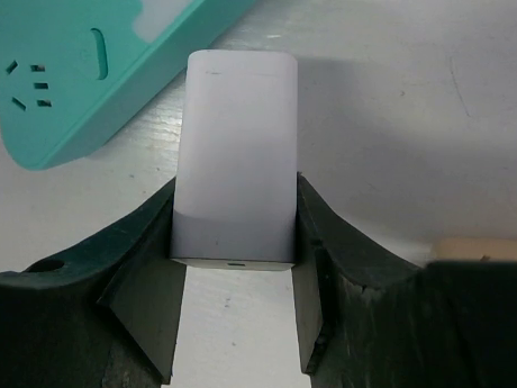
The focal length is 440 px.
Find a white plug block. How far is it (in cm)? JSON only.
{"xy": [235, 200], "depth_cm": 10.7}
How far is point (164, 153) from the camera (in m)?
0.189
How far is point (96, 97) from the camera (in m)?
0.146
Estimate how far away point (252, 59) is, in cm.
11.8
